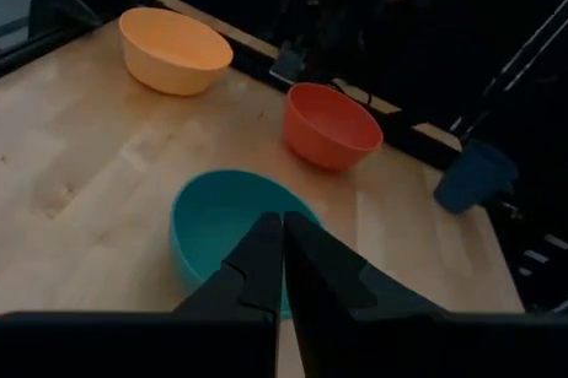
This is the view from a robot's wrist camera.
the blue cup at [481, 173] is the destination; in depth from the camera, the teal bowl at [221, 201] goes farther
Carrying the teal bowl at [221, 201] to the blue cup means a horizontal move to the right in the frame.
